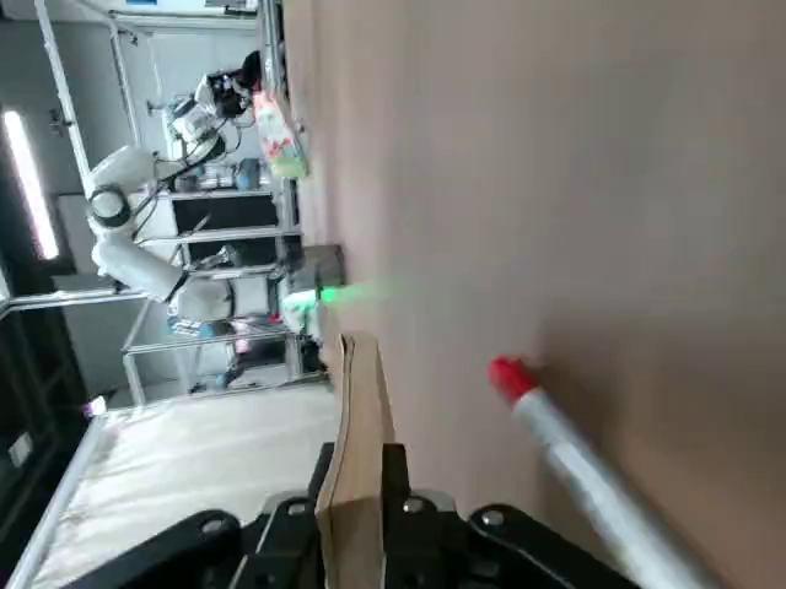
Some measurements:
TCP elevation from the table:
0.092 m
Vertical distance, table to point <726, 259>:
0.000 m
